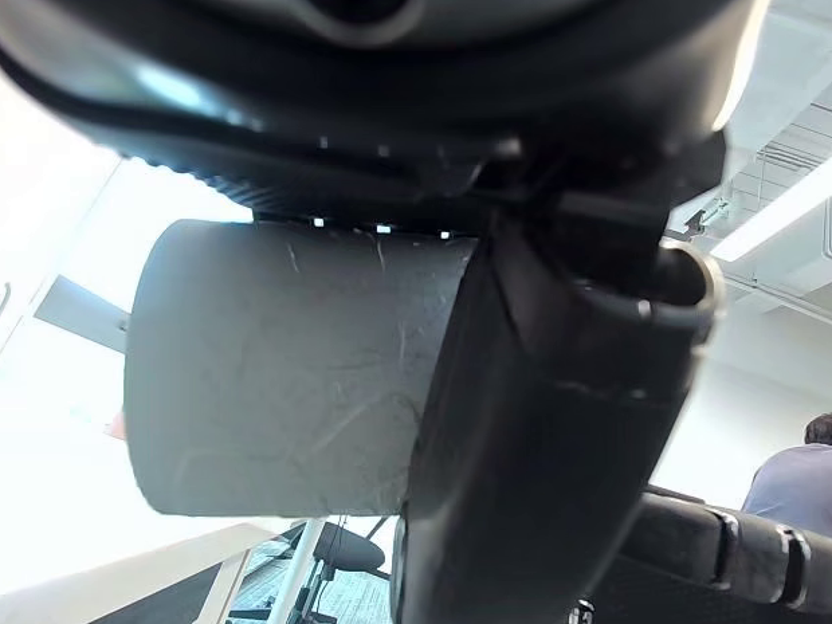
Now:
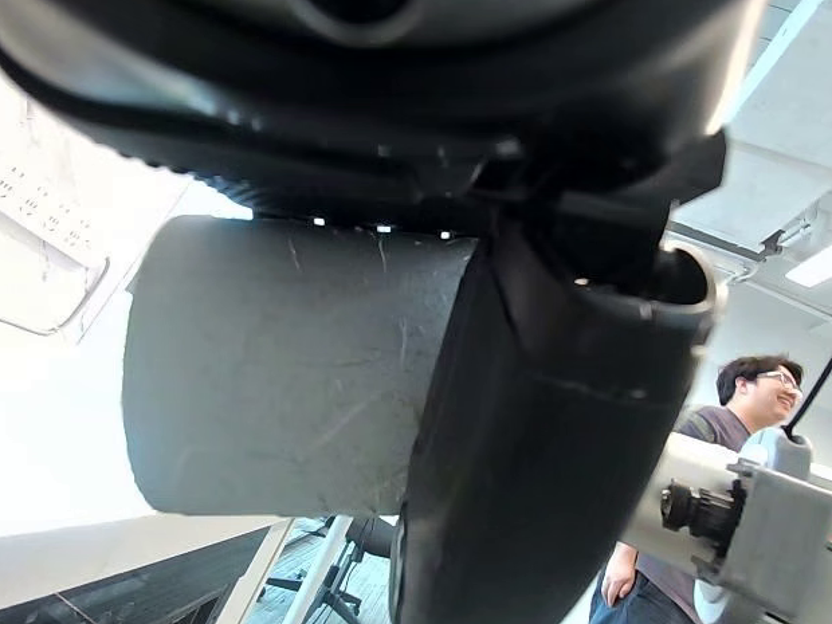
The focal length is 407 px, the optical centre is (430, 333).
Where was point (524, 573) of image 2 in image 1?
on the gripper
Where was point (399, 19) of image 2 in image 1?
on the gripper
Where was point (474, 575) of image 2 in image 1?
on the gripper
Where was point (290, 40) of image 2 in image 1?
on the gripper
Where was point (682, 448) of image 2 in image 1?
hidden
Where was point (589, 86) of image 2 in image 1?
on the gripper
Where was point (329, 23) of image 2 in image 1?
on the gripper
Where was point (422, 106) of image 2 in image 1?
on the gripper
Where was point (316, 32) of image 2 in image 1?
on the gripper
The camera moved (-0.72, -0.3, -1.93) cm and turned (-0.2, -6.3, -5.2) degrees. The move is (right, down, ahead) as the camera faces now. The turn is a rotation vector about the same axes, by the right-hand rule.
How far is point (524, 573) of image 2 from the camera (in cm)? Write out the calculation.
In image 1: it moves with the camera, so can't triangulate
Depth by eye ≈ 6.0 cm
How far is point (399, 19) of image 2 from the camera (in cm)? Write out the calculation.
In image 1: it moves with the camera, so can't triangulate
Depth by eye ≈ 4.1 cm
